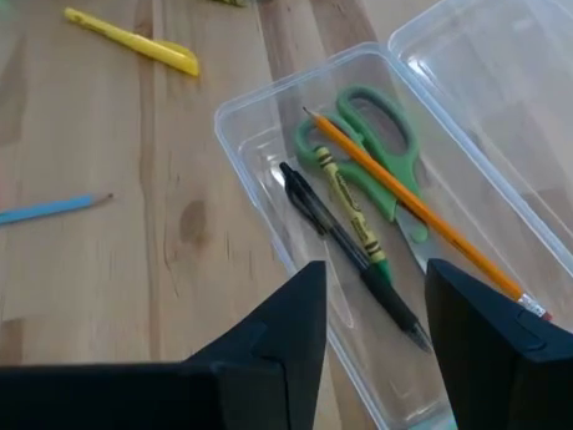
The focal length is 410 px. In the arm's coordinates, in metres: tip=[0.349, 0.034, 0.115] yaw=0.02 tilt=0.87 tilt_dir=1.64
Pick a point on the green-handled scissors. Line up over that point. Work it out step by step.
Green-handled scissors: pixel (355, 125)
Where the gripper would land: (369, 357)
Offset right in the image ≈ -0.004 m
Offset up in the image ≈ 0.147 m
Image right, in the arm's axes = (cos(yaw), sin(yaw)) = (cos(0.02), sin(0.02)) = (1.000, 0.020)
Image up, in the arm's axes = (-sin(yaw), cos(yaw)) = (-0.020, 1.000)
Move = offset right · image right + offset up · image up = -0.004 · (1.000, 0.020) + 0.147 · (-0.020, 1.000) = (-0.007, 0.147) m
New position = tip + move = (0.349, 0.034) + (-0.007, 0.147) = (0.342, 0.181) m
Length of the move = √((-0.007)² + 0.147²) = 0.147 m
Lined up before moving (within 0.02 m)? 0.147 ≥ 0.02, so no
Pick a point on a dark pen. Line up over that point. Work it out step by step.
Dark pen: pixel (302, 197)
Where the gripper would land: (369, 357)
Offset right in the image ≈ -0.039 m
Offset up in the image ≈ 0.094 m
Image right, in the arm's axes = (cos(yaw), sin(yaw)) = (cos(0.02), sin(0.02)) = (1.000, 0.020)
Image up, in the arm's axes = (-sin(yaw), cos(yaw)) = (-0.020, 1.000)
Move = offset right · image right + offset up · image up = -0.039 · (1.000, 0.020) + 0.094 · (-0.020, 1.000) = (-0.041, 0.093) m
New position = tip + move = (0.349, 0.034) + (-0.041, 0.093) = (0.308, 0.127) m
Length of the move = √((-0.041)² + 0.093²) = 0.102 m
Lined up before moving (within 0.02 m)? 0.102 ≥ 0.02, so no
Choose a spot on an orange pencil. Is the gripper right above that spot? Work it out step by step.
Orange pencil: pixel (416, 206)
Where the gripper would land: (369, 357)
Offset right in the image ≈ 0.032 m
Offset up in the image ≈ 0.083 m
Image right, in the arm's axes = (cos(yaw), sin(yaw)) = (cos(0.02), sin(0.02)) = (1.000, 0.020)
Image up, in the arm's axes = (-sin(yaw), cos(yaw)) = (-0.020, 1.000)
Move = offset right · image right + offset up · image up = 0.032 · (1.000, 0.020) + 0.083 · (-0.020, 1.000) = (0.030, 0.084) m
New position = tip + move = (0.349, 0.034) + (0.030, 0.084) = (0.379, 0.118) m
Length of the move = √(0.030² + 0.084²) = 0.089 m
Lined up (within 0.02 m)? 0.089 ≥ 0.02, so no
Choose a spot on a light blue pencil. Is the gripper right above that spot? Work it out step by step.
Light blue pencil: pixel (64, 206)
Where the gripper would land: (369, 357)
Offset right in the image ≈ -0.193 m
Offset up in the image ≈ 0.091 m
Image right, in the arm's axes = (cos(yaw), sin(yaw)) = (cos(0.02), sin(0.02)) = (1.000, 0.020)
Image up, in the arm's axes = (-sin(yaw), cos(yaw)) = (-0.020, 1.000)
Move = offset right · image right + offset up · image up = -0.193 · (1.000, 0.020) + 0.091 · (-0.020, 1.000) = (-0.195, 0.087) m
New position = tip + move = (0.349, 0.034) + (-0.195, 0.087) = (0.154, 0.121) m
Length of the move = √((-0.195)² + 0.087²) = 0.214 m
Lined up (within 0.02 m)? 0.214 ≥ 0.02, so no
